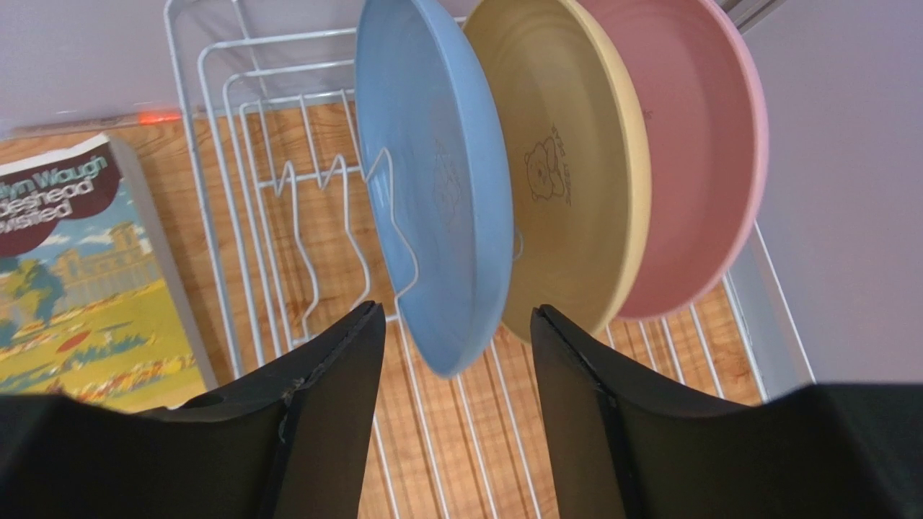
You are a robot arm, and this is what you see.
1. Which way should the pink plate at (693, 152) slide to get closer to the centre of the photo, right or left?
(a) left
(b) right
(a)
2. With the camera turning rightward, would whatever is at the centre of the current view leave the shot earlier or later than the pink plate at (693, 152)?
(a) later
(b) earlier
(b)
